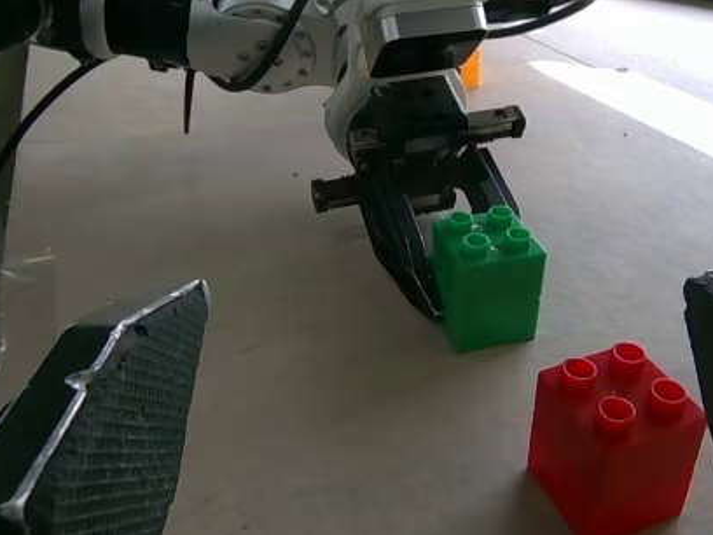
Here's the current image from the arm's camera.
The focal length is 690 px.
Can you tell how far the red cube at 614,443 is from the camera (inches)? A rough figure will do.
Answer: approximately 6in
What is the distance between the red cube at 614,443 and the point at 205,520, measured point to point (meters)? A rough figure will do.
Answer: approximately 0.11m
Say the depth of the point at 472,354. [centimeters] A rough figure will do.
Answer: approximately 24cm
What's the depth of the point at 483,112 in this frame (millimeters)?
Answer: approximately 289mm
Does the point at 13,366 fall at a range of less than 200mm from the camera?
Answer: no
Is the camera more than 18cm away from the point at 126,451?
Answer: no
